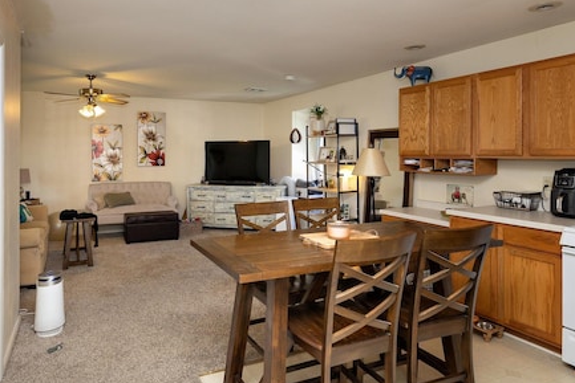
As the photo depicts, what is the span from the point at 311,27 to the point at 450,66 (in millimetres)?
1731

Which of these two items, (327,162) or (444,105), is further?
(327,162)

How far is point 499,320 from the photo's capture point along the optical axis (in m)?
3.31

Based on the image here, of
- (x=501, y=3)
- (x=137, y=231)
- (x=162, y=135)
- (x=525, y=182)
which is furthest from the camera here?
(x=162, y=135)

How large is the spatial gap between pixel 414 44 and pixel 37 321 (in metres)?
3.98

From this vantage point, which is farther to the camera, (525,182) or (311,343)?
(525,182)

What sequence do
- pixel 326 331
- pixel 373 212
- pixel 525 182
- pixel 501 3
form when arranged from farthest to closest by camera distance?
1. pixel 373 212
2. pixel 525 182
3. pixel 501 3
4. pixel 326 331

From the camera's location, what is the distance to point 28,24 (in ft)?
11.0

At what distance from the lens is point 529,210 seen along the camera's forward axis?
3632mm

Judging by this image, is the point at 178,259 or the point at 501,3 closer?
the point at 501,3

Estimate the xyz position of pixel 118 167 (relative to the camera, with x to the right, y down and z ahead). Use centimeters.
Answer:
(-302, -43, 747)

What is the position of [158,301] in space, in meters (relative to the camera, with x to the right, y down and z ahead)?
(-1.22, 1.04, 3.96)

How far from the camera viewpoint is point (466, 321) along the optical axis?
2147 millimetres

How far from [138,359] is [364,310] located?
1602 millimetres

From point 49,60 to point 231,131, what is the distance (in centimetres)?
410

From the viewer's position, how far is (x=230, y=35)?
3727 millimetres

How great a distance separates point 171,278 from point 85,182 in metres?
3.56

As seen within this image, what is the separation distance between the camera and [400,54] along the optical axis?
4463mm

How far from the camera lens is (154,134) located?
774cm

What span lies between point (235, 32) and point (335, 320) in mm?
2647

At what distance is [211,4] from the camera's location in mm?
2988

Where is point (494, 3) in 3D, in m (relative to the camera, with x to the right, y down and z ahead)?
(1.44, -1.31, 3.05)

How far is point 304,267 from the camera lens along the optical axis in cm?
184
